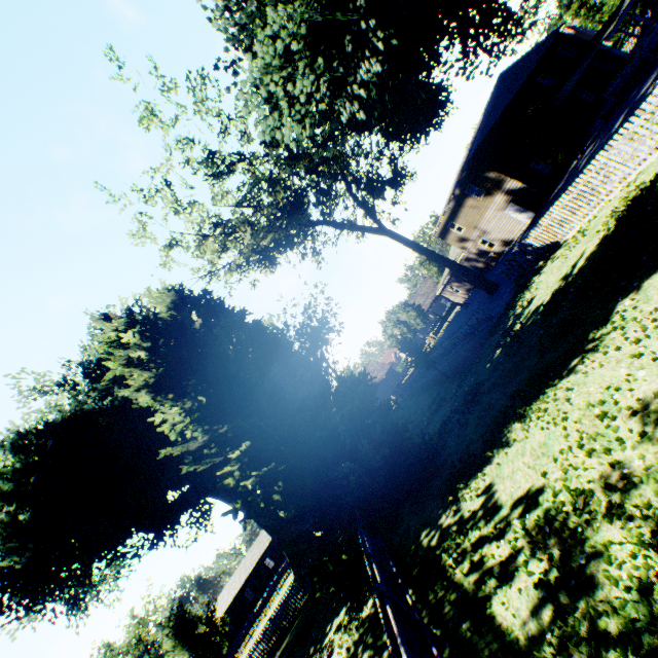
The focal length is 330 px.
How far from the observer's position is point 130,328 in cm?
1443

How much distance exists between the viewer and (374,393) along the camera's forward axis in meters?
27.7

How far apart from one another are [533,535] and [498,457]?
2.80 meters

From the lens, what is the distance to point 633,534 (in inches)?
142

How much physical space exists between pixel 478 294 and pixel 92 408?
109 ft

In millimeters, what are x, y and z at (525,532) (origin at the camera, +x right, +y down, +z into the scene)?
(3184, 3284, 5320)

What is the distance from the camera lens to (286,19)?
12.8 m

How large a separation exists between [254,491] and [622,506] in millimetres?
11262

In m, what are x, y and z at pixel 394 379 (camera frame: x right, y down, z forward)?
(13.32, 10.38, 67.12)

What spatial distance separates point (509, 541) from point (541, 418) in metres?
2.68

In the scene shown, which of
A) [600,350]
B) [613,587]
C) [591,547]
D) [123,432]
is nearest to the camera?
[613,587]

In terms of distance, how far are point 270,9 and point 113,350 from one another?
48.4 feet

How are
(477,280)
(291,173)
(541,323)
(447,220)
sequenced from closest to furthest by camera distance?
(541,323), (291,173), (477,280), (447,220)

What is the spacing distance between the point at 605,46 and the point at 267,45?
2785 centimetres

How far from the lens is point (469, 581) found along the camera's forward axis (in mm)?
5996

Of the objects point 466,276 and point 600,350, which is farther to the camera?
point 466,276

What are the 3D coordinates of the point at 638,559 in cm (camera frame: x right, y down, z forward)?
(328, 244, 348)

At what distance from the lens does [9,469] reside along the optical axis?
22047mm

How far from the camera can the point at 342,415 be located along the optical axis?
2947cm

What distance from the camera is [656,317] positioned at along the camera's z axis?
5531mm

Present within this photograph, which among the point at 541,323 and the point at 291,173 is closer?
the point at 541,323

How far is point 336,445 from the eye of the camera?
44.2 ft

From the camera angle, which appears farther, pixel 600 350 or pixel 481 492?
pixel 481 492
